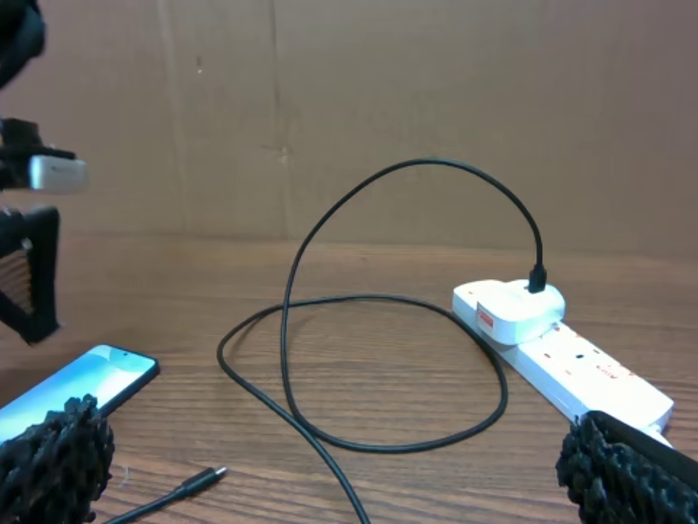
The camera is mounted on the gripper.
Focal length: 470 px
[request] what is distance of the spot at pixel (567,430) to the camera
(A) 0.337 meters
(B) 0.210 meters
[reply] A
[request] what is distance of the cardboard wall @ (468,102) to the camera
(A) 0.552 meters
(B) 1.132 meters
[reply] A
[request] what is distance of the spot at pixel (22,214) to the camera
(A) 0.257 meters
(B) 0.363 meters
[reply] A
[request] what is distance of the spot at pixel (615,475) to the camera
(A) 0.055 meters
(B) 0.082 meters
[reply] B
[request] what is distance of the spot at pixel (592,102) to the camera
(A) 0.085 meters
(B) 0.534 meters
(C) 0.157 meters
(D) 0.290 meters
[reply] B
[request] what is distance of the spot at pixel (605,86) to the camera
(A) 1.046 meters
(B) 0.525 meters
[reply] B
